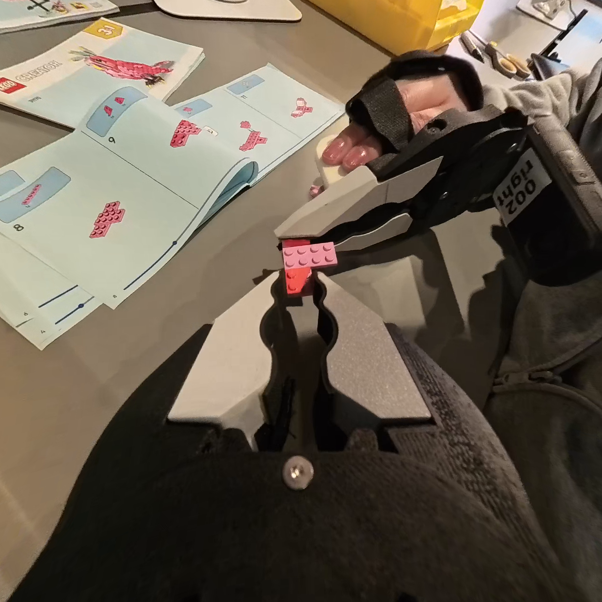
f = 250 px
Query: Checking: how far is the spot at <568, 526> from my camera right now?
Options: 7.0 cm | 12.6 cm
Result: 12.6 cm
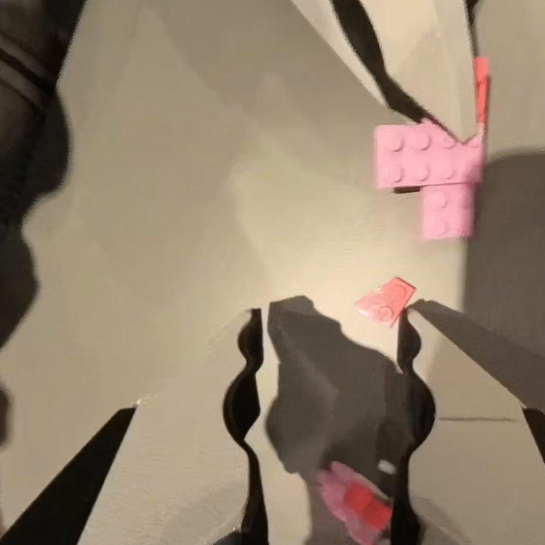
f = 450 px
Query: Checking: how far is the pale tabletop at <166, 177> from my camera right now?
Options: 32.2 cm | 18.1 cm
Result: 18.1 cm
